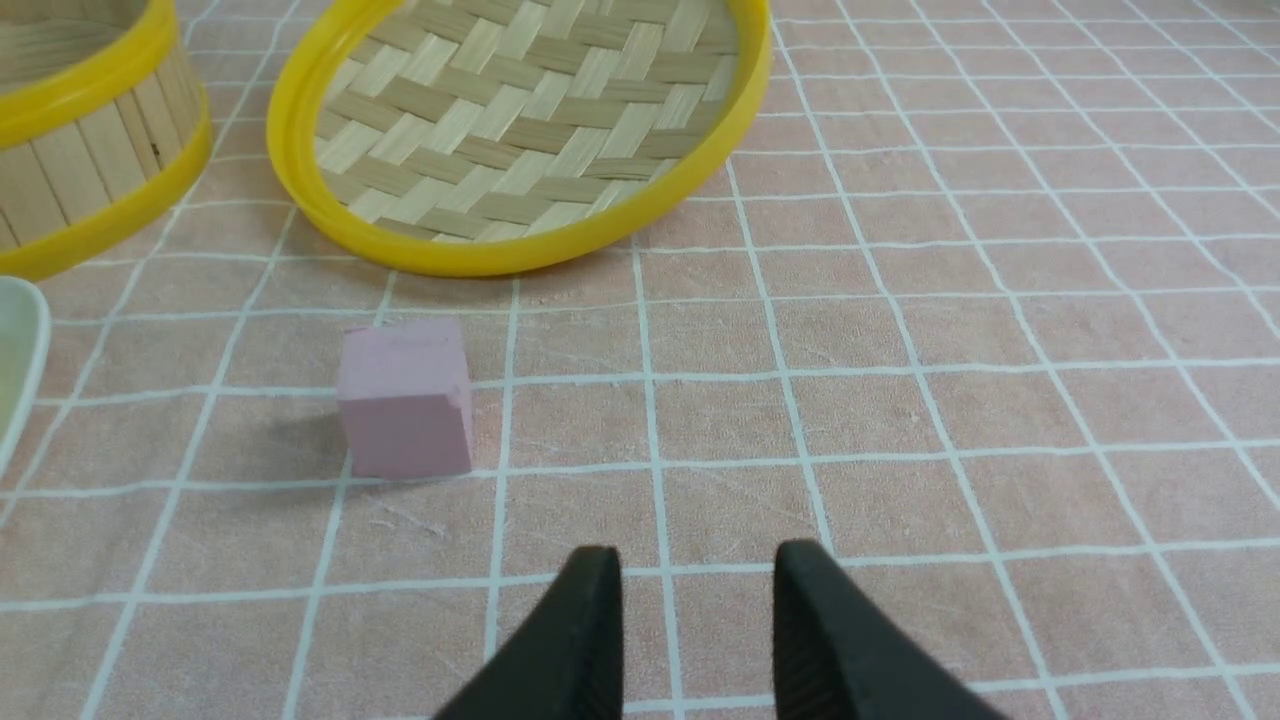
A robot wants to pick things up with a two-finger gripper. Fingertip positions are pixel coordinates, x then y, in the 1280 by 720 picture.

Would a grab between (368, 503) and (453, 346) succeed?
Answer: Yes

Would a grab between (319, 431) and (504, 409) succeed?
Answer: Yes

